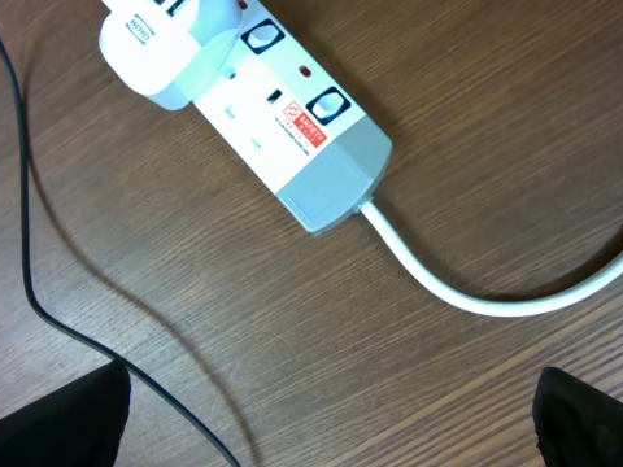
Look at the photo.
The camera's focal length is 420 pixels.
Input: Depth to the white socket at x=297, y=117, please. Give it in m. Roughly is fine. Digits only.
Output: 0.22
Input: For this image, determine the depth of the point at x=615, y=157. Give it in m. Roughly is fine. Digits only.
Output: 0.21
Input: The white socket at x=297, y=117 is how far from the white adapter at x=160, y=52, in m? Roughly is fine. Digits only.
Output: 0.07
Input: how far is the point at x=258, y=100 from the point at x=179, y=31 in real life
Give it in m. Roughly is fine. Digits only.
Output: 0.05
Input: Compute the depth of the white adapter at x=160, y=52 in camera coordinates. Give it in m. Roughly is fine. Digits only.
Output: 0.20
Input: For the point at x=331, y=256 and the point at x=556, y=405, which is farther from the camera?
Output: point at x=331, y=256
